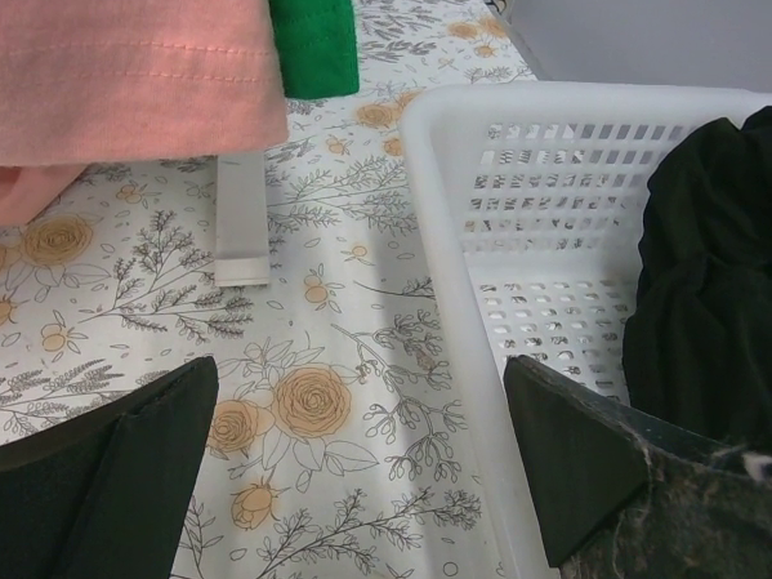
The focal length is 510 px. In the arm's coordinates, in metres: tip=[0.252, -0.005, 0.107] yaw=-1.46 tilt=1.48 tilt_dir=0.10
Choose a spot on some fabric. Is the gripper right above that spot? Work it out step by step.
Fabric: at (312, 19)
Spot straight below the gripper: (343, 471)
Gap right in the picture ≈ -0.019 m
Gap up in the picture ≈ 0.066 m
Picture right, in the arm's axes = (cos(yaw), sin(yaw)) = (cos(-1.46), sin(-1.46)) = (0.111, -0.994)
Picture up, in the arm's axes = (-sin(yaw), cos(yaw)) = (0.994, 0.111)
Move = gap right · picture right + gap up · picture up = -0.019 · (0.111, -0.994) + 0.066 · (0.994, 0.111) = (0.063, 0.026) m
New position = tip + move = (0.252, -0.005) + (0.063, 0.026) = (0.315, 0.021) m
Length of the move = √(0.063² + 0.026²) = 0.068 m
Lined up (within 0.02 m)? 0.068 ≥ 0.02, so no
